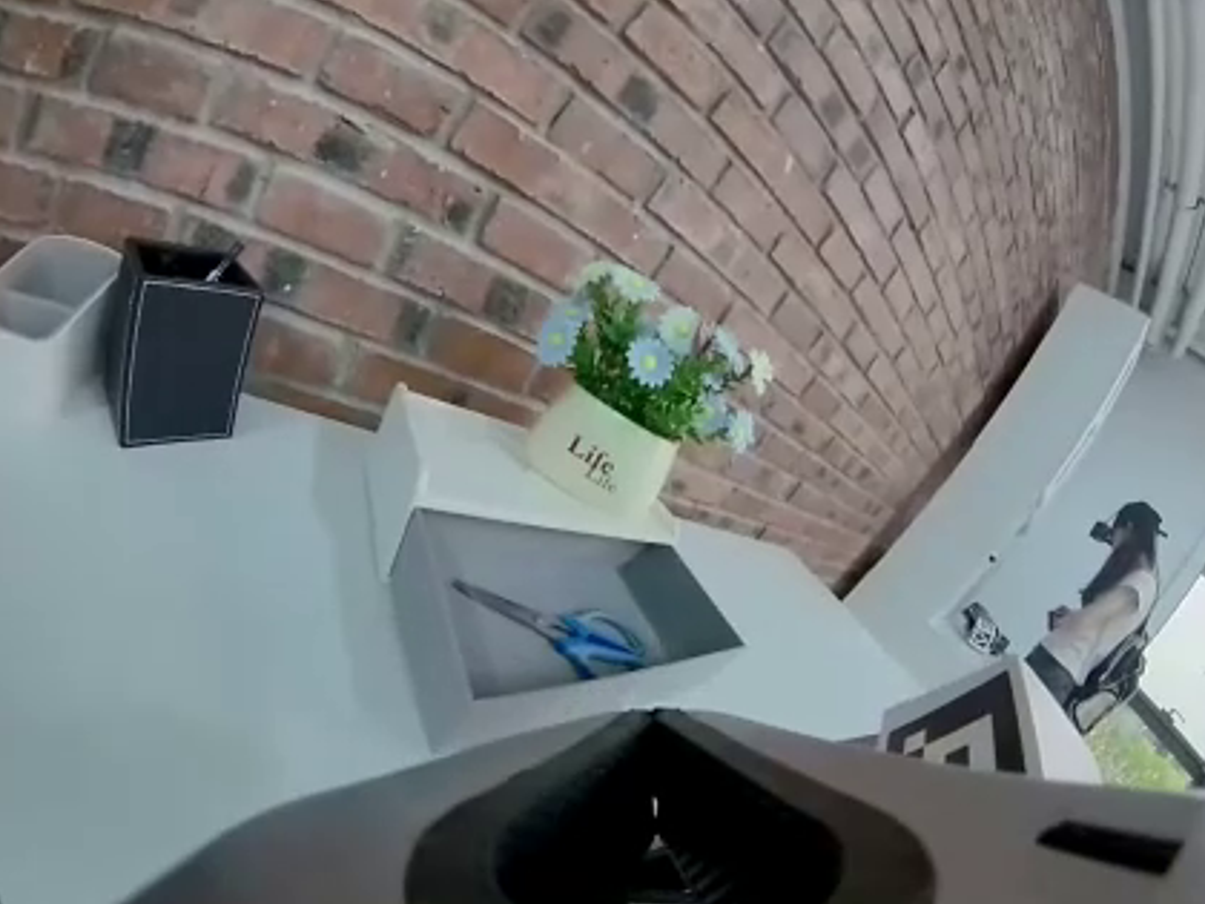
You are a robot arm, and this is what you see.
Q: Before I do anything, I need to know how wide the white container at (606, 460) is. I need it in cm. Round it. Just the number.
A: 7
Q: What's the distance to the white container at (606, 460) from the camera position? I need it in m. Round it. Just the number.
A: 0.34
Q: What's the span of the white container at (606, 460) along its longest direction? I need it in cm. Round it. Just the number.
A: 11
